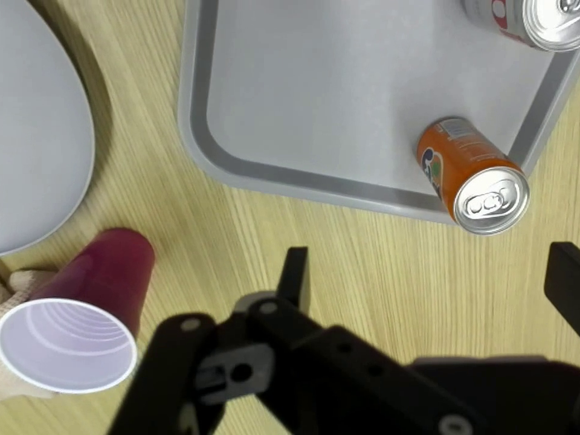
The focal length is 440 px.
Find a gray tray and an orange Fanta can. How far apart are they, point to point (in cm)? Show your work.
Gray tray: pixel (317, 121), depth ≈ 36.9 cm
Orange Fanta can: pixel (471, 166), depth ≈ 29.9 cm
Offset across the image ≈ 11.8 cm
Depth offset = 36.9 - 29.9 = 7.0 cm
Distance = sqrt(offset across the image^2 + depth offset^2) = sqrt(11.8^2 + 7.0^2) = 13.7 cm
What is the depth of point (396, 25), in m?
0.338
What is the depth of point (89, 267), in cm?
33.6
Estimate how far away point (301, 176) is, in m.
0.387
